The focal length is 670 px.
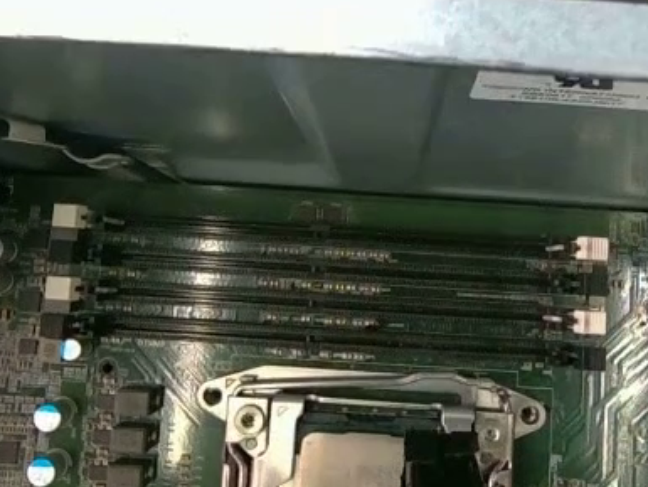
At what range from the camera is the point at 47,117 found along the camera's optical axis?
0.158 meters

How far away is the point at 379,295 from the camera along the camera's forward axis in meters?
0.200

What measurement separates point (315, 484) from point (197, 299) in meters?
0.063

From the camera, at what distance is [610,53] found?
0.054 m

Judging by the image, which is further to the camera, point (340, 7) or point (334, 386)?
point (334, 386)

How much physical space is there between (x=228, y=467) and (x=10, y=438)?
6.5cm

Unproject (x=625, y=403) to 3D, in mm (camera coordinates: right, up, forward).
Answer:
(90, -48, 193)

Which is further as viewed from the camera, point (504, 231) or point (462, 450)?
point (504, 231)

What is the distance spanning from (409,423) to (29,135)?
0.412ft

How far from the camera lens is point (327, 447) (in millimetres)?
193

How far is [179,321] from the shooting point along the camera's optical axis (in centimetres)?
20.6

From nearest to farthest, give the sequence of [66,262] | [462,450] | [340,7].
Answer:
1. [340,7]
2. [462,450]
3. [66,262]

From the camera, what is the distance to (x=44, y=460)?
199 millimetres

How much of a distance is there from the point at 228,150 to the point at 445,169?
0.054 metres

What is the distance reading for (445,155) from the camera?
150 millimetres

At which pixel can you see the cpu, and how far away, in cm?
(345, 484), 19.2 cm

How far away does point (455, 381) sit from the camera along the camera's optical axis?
19.6 cm

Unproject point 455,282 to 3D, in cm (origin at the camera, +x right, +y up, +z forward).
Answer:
(4.0, -1.2, 19.8)
